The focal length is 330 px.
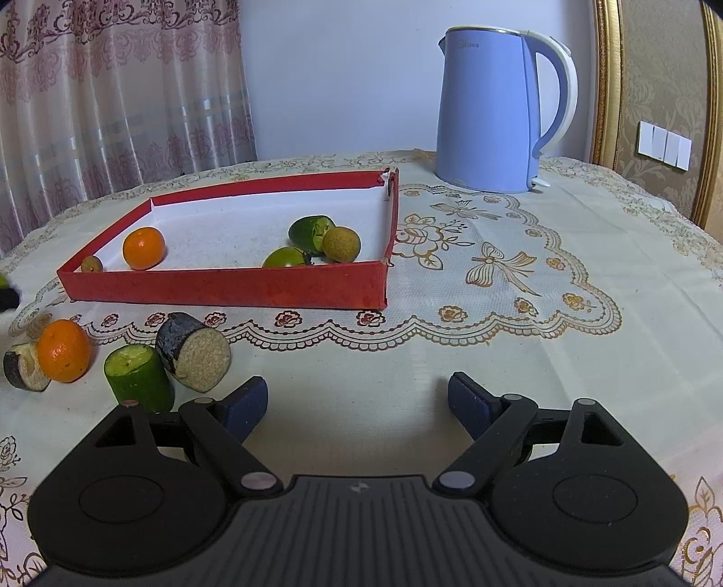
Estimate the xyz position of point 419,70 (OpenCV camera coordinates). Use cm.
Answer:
(18.4, -69.2, 83.8)

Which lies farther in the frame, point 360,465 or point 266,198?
point 266,198

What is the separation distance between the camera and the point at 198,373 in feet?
0.496

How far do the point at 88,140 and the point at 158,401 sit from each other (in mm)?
1018

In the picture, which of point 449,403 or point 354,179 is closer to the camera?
point 449,403

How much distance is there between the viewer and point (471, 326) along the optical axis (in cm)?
19.3

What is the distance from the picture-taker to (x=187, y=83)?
0.909 m

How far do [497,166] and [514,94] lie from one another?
0.330 feet

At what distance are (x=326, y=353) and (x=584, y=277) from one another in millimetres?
211

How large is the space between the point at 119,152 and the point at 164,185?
493 millimetres

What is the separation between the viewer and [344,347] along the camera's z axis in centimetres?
18.7

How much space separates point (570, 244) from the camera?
0.273 m

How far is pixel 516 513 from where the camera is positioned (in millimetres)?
44

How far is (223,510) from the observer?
0.046m

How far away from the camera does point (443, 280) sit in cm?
23.4

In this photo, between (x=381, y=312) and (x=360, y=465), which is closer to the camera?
(x=360, y=465)

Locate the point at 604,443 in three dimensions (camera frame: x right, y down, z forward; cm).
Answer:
(6.3, 3.7, 6.4)

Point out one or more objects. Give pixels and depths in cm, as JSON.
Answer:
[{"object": "embroidered cloth", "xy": [497, 280], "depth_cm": 23.0}, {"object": "blue kettle", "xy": [490, 113], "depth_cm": 34.9}, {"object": "tray", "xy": [225, 286], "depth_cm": 20.7}, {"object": "small brown fruit", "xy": [92, 263], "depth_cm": 25.4}, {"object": "green fruit", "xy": [285, 258], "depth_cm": 20.8}, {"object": "brown round fruit", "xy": [341, 244], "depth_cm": 23.8}]
